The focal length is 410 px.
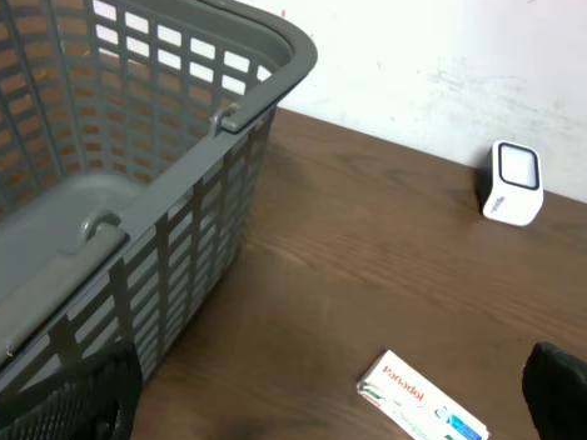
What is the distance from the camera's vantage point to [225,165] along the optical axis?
275mm

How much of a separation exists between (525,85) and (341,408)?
1.854 ft

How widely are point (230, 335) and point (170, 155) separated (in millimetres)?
210

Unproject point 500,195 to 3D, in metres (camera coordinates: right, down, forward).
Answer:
(0.325, -0.038, 0.611)

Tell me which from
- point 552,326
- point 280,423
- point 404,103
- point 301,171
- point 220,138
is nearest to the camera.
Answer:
point 220,138

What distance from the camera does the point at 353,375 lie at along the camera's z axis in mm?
428

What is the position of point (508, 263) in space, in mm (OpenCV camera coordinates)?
(322, 64, 579)

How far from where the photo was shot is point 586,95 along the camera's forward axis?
23.77 inches

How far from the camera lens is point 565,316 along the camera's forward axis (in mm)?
523

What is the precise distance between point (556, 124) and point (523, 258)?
0.24 m

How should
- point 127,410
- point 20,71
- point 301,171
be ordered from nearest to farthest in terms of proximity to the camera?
1. point 127,410
2. point 20,71
3. point 301,171

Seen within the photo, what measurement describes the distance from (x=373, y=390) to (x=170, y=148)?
1.098 ft

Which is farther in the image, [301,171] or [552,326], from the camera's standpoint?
[301,171]

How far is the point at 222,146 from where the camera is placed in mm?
229

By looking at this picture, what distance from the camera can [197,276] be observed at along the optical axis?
35.0 centimetres

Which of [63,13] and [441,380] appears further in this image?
[441,380]

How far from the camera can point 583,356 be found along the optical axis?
48.3 centimetres

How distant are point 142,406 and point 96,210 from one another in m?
0.24

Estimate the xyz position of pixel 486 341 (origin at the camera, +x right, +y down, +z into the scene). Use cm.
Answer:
(23.7, 15.0, 47.9)

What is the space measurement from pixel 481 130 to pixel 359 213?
0.29 metres

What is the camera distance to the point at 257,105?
0.25 metres

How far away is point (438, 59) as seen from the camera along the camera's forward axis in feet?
2.09

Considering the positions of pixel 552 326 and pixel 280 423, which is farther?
pixel 552 326
